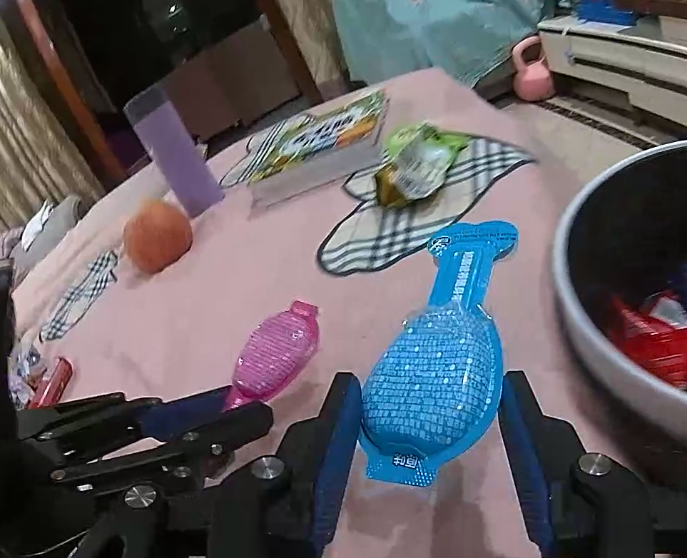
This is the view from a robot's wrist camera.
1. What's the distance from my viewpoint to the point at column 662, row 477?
about 12.6 cm
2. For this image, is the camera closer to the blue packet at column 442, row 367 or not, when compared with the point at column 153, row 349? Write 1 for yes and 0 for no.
1
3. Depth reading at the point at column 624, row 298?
about 24.0 cm
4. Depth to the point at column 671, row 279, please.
about 23.5 cm
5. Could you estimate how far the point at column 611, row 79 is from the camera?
about 109.4 cm
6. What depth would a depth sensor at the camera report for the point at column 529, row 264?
about 23.4 cm
